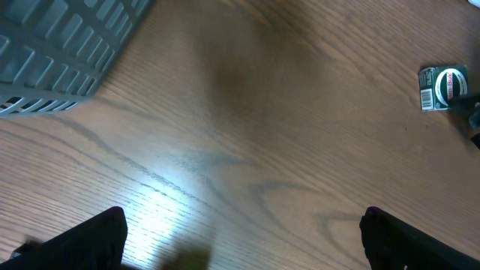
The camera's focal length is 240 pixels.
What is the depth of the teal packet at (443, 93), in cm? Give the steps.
Actual size: about 6.3 cm
Endpoints: (442, 66), (445, 109)
Size in pixels = sqrt((445 - 442)^2 + (109 - 66)^2) = 43 px
Distance = focal length * actual size / size in pixels = 240 * 6.3 / 43 = 35.2 cm
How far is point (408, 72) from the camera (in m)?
0.376
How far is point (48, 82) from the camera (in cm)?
18.7
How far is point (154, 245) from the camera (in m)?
0.324
